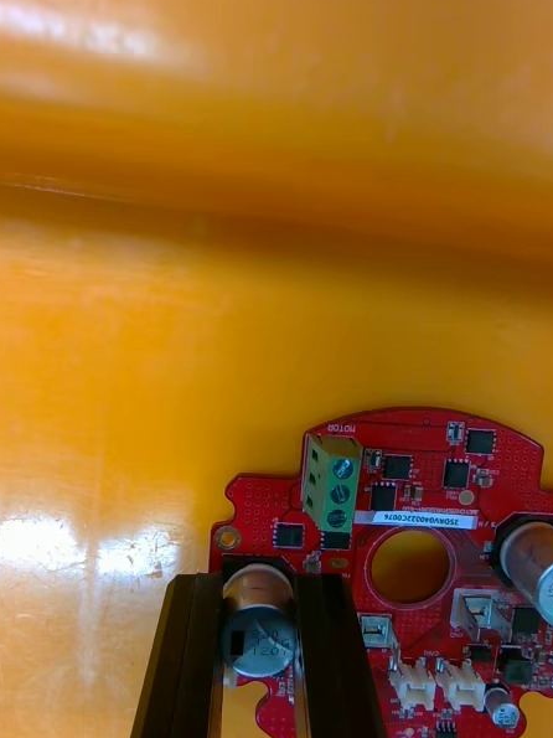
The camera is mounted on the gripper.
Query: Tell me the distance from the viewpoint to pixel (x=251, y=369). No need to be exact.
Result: 11 cm
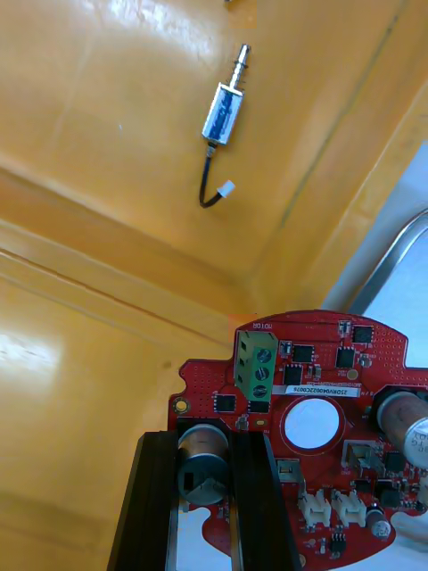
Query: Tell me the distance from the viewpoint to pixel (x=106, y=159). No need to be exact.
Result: 22 cm
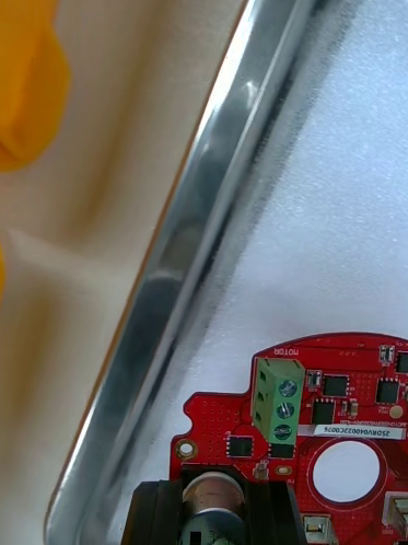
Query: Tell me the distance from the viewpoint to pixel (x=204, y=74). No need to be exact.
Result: 13 cm
